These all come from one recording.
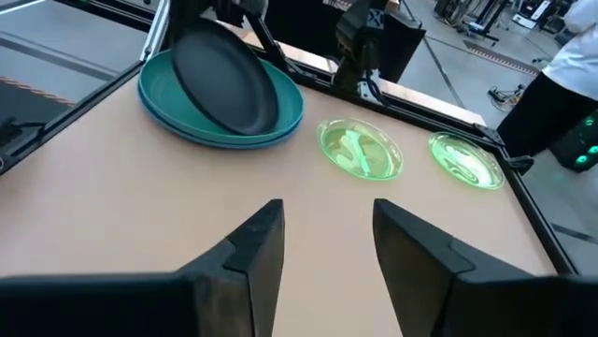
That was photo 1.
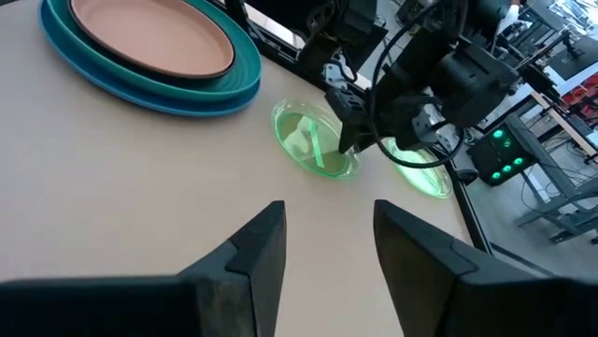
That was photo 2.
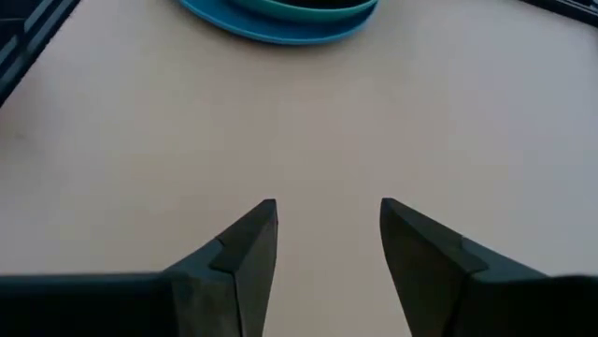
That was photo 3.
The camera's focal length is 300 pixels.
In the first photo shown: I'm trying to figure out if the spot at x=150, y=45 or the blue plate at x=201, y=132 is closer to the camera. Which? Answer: blue plate at x=201, y=132
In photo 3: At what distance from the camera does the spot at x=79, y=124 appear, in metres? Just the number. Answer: 0.219
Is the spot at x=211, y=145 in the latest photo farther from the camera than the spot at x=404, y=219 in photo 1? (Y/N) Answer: Y
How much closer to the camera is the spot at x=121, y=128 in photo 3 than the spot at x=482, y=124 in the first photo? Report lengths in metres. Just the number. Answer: 0.504
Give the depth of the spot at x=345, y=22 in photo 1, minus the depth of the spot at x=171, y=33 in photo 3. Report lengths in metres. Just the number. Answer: 0.284
